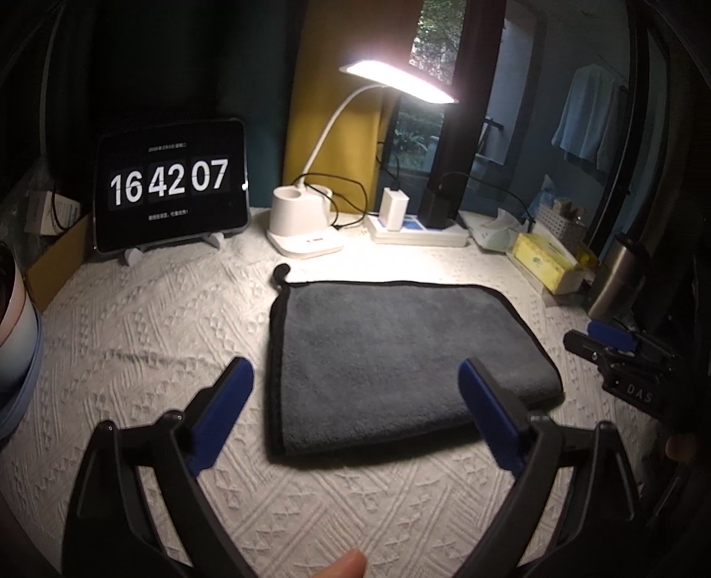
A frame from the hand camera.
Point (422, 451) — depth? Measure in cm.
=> About 18 centimetres from the camera.
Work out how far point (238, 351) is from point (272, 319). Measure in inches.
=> ~2 inches
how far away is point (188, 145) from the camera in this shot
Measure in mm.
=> Close to 308 millimetres.
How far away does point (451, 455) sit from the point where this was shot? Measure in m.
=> 0.18 metres from the camera.
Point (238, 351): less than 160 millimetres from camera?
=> no
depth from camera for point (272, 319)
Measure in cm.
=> Maybe 26 centimetres.
